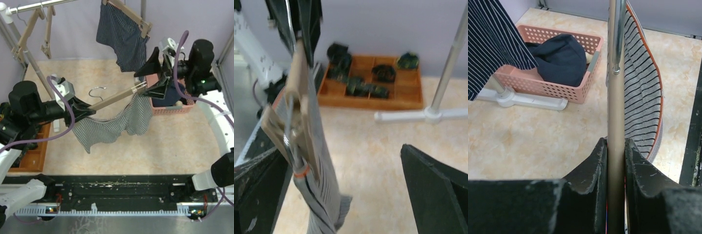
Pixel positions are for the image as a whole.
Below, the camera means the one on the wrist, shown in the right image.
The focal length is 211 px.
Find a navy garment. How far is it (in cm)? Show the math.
Position in the image: (560, 59)
Opposite edges: (537, 68), (585, 56)
Apparent size = √((585 − 537)² + (68 − 56)²) = 49 px
Actual size ≈ 13.8 cm
Distance from the camera = focal length × actual size / apparent size = 211 × 13.8 / 49 = 59.4 cm
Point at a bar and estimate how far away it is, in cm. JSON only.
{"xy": [615, 97], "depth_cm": 12.9}
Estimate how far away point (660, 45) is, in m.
0.727
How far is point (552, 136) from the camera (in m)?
0.558
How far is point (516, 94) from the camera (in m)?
0.606
